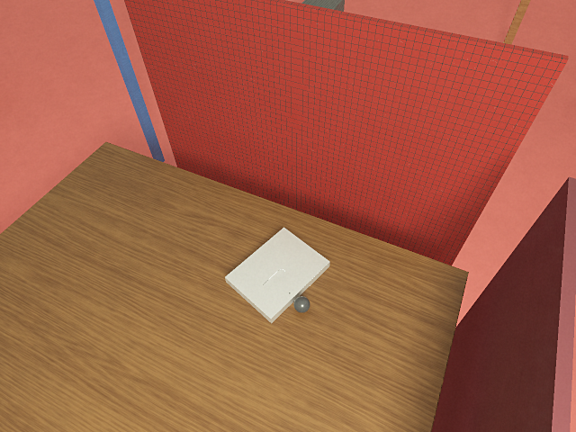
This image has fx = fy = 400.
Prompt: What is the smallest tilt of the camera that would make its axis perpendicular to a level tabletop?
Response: roughly 39°

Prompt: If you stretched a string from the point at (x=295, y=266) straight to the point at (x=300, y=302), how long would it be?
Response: roughly 111 millimeters

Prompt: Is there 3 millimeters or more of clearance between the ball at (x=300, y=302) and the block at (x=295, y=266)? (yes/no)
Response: yes

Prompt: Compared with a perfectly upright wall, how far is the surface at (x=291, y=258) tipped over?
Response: roughly 90°

